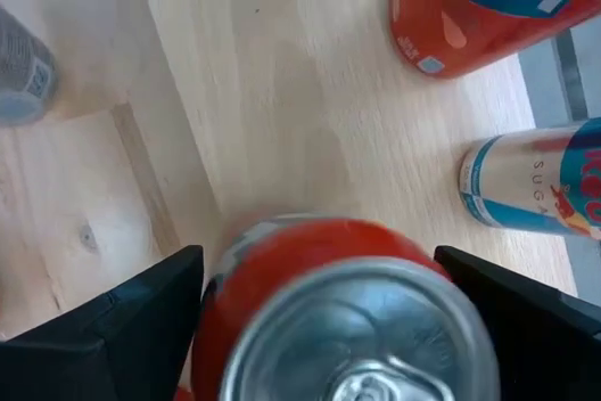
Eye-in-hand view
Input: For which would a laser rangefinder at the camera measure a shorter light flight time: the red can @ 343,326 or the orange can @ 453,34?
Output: the red can
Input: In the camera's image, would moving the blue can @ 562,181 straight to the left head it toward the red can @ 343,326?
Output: yes
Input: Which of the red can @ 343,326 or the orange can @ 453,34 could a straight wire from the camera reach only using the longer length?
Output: the orange can
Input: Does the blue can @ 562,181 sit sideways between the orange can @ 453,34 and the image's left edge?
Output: no
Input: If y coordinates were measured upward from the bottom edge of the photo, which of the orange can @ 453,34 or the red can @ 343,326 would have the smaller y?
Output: the red can
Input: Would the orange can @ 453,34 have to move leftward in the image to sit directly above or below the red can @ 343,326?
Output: yes
